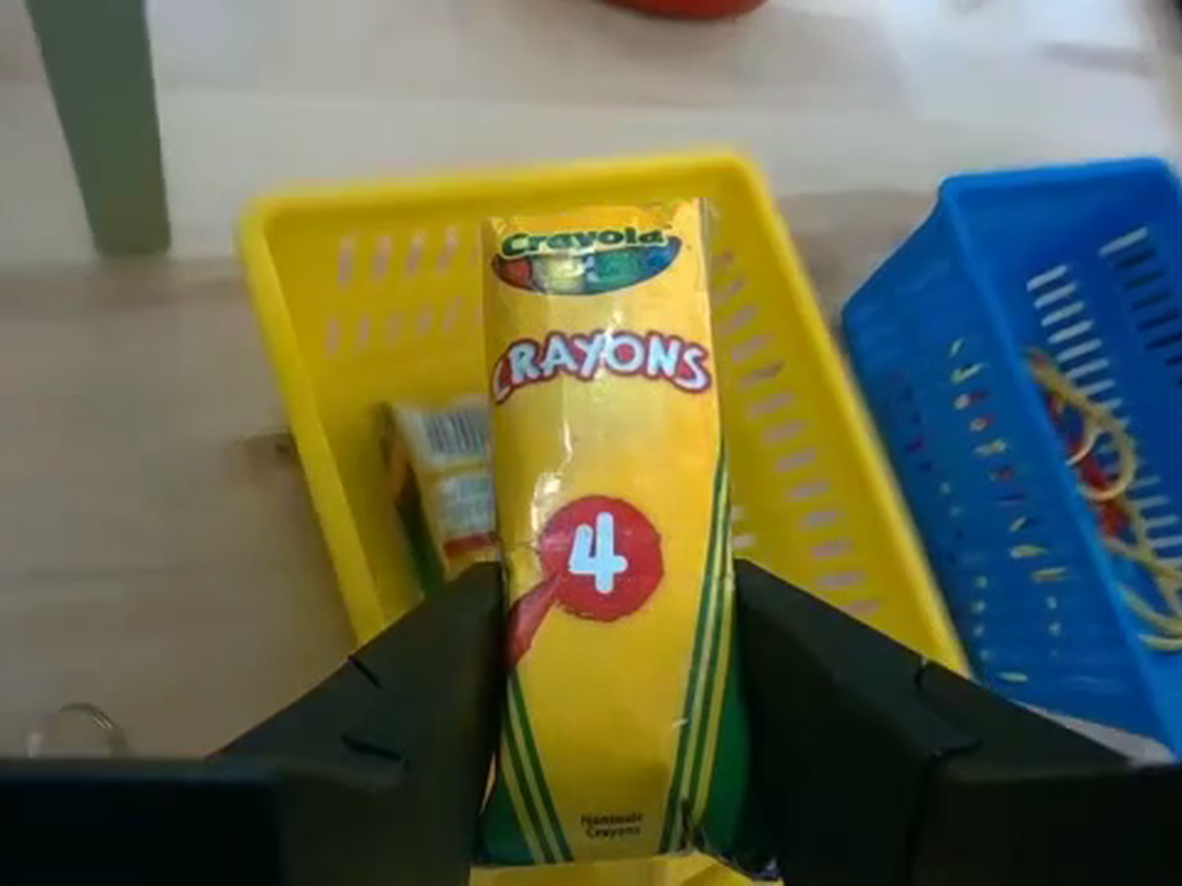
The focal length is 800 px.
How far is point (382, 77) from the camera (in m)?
0.216
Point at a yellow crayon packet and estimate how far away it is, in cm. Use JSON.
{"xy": [432, 431], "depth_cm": 16.2}
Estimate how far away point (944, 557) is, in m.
0.236
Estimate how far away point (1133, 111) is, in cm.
36.4
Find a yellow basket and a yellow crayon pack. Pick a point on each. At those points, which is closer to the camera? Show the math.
Yellow basket: at (363, 254), depth: about 14.9 cm
Yellow crayon pack: at (624, 729), depth: about 8.2 cm
Compare the depths: 8.2 < 14.9
Closer: yellow crayon pack
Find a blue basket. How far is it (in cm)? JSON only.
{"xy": [1062, 262], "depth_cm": 27.4}
